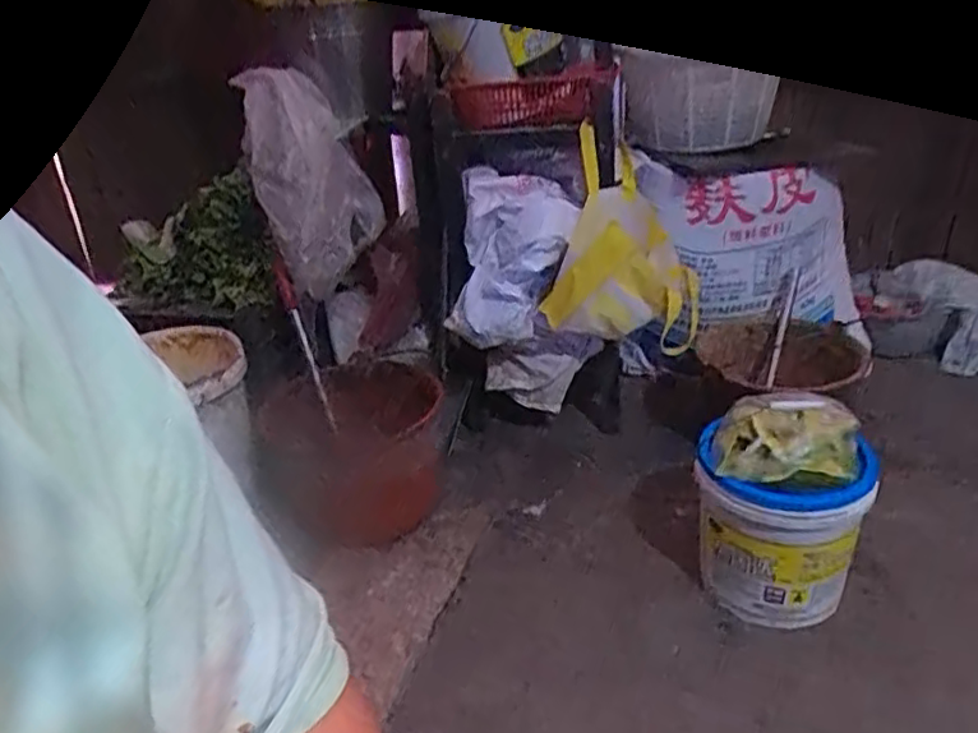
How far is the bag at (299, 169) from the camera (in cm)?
128.3
